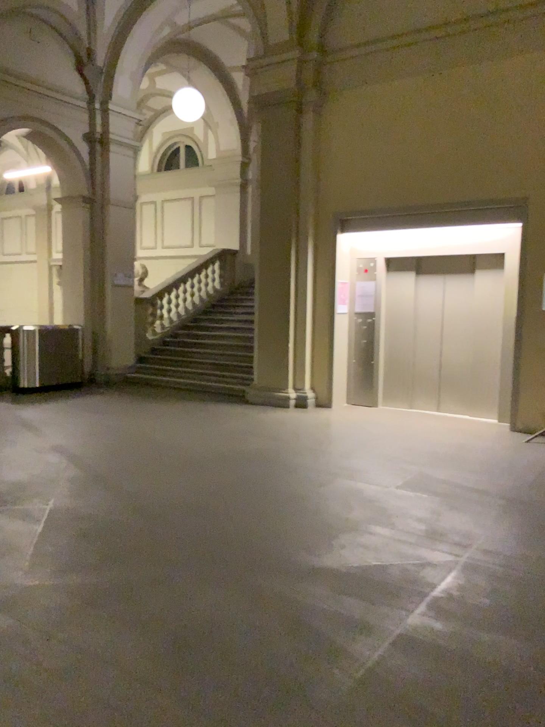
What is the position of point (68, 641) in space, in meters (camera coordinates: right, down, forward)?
(-0.83, 1.16, 2.46)

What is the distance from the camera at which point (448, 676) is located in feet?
7.54

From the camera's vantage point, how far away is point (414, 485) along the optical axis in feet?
15.4

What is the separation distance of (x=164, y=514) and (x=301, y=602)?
1.41 meters

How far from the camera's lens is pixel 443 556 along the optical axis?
3389 mm

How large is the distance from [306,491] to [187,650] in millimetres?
2200

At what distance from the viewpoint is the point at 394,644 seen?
250 centimetres

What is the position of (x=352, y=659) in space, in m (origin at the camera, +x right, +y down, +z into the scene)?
(0.32, 1.20, 2.39)

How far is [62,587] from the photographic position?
9.59ft

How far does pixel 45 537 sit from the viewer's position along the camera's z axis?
355 cm

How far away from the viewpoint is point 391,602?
2.86 m

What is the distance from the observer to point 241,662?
7.70 ft

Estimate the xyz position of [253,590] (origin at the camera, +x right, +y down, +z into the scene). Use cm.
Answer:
(-9, 114, 293)

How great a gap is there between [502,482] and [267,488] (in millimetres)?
1853

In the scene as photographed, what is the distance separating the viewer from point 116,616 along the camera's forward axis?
2660 mm
